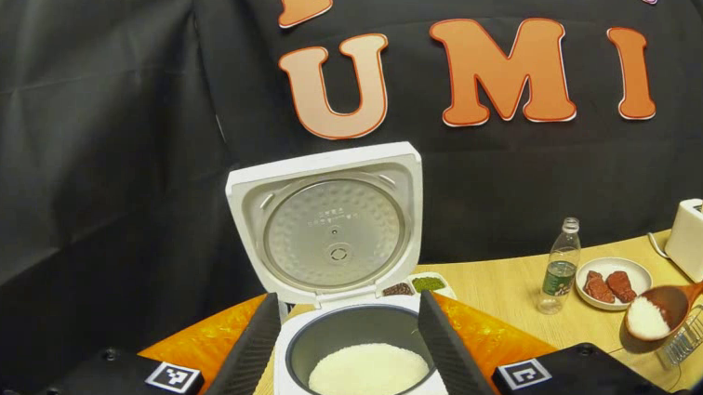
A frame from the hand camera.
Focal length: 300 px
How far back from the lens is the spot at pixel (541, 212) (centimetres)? 68.3 centimetres
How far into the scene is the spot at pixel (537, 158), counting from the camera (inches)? 25.7 inches
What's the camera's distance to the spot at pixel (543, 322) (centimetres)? 44.4 centimetres
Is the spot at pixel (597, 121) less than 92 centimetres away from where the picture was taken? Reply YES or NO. YES
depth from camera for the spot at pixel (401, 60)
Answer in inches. 27.4 inches
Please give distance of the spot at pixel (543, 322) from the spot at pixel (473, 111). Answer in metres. 0.578 metres
